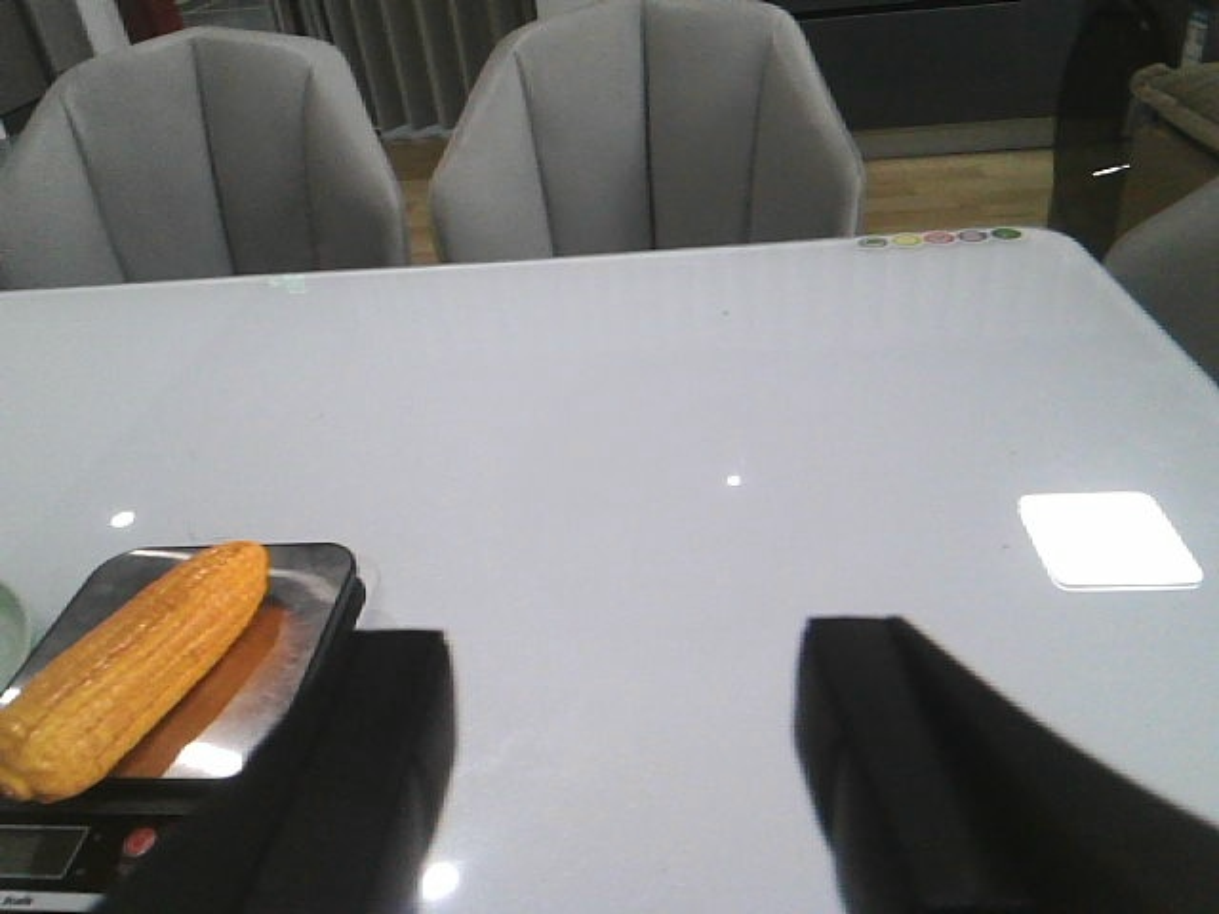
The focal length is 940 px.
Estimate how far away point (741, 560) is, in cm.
49.7
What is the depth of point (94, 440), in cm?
66.6
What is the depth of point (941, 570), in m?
0.477
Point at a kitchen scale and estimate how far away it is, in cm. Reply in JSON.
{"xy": [96, 838], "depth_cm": 36.3}
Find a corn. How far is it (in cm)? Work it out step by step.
Pixel: (103, 694)
Edges: (93, 630), (170, 707)
Apparent span = sqrt((170 - 93)^2 + (707 - 630)^2) = 109 px
Actual span: about 4.4 cm
Distance from the camera = focal length * actual span / apparent span = 940 * 4.4 / 109 = 37.9 cm
